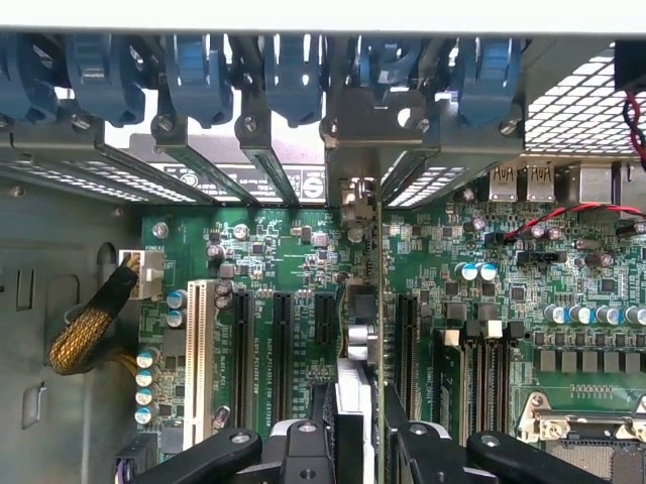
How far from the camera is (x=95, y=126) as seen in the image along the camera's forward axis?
95 mm

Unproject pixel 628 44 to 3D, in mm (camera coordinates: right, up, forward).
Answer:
(57, 38, 73)

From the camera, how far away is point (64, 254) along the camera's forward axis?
6.23 inches

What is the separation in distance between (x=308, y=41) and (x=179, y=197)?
119 mm

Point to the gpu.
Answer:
[360, 313]

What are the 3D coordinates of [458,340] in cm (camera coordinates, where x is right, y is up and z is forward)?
(6.5, -4.5, 18.9)

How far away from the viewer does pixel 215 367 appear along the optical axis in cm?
20.3

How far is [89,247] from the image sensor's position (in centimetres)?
17.5

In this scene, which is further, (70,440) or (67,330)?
(70,440)

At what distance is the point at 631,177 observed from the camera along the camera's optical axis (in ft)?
0.56

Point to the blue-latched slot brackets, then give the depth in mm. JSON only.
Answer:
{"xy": [294, 90], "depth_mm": 82}

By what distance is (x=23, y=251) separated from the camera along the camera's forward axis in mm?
137

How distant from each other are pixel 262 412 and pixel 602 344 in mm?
176

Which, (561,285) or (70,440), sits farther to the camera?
(561,285)

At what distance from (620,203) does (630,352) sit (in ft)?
0.26

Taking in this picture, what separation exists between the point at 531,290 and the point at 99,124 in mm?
200

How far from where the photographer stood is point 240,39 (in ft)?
0.27

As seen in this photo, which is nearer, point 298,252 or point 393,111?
point 393,111

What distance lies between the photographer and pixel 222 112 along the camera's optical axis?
88 millimetres
